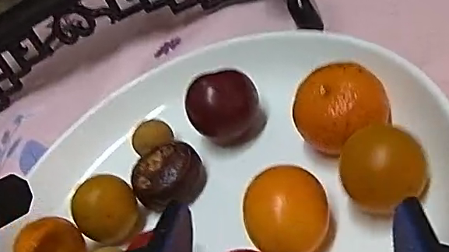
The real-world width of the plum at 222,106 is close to 1.6 inches.
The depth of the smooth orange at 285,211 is 7.2 inches.
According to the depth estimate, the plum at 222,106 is 9.8 inches from the camera.
